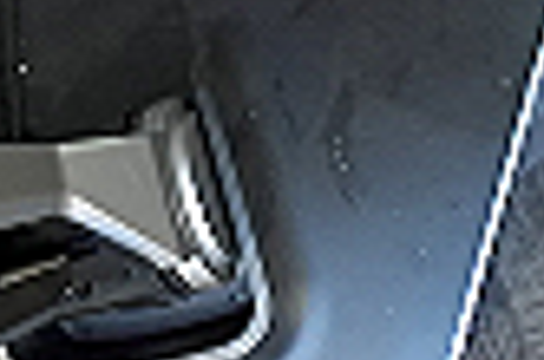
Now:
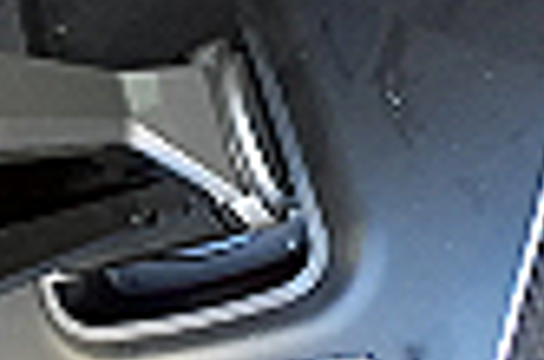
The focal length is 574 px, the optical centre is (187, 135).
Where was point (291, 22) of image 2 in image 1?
[245, 81]
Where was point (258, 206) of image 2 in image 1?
[199, 266]
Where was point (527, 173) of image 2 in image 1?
[463, 245]
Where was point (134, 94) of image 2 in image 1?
[72, 167]
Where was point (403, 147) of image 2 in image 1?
[347, 209]
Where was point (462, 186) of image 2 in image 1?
[402, 251]
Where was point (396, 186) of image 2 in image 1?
[340, 248]
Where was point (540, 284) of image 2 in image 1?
[492, 333]
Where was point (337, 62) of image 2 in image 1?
[288, 122]
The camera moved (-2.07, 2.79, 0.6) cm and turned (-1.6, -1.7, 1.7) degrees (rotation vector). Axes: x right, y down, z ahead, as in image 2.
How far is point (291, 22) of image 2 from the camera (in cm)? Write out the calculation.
Match in image 1: (245, 81)
Lens distortion: small
Without the rotation = (245, 81) rotated by (1.6, 1.7, -1.7) degrees = (261, 63)
Parallax in y = 63 - 22 = 41 px
Pixels from centre = 63 - 135 = -72 px
Depth = (focal length * move down - pixels from centre * move ahead) / parallax = (574 * 2.79 - (-72) * 0.6) / 41 = (1601.46 - (-43.2)) / 41 = 1644.66 / 41 = 40.1 cm
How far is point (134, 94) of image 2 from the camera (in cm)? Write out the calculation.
Match in image 1: (72, 167)
Lens distortion: small
Without the rotation = (72, 167) rotated by (1.6, 1.7, -1.7) degrees = (90, 154)
Parallax in y = 154 - 94 = 60 px
Pixels from centre = 154 - 135 = 19 px
Depth = (focal length * move down - pixels from centre * move ahead) / parallax = (574 * 2.79 - 19 * 0.6) / 60 = (1601.46 - 11.4) / 60 = 1590.06 / 60 = 26.5 cm
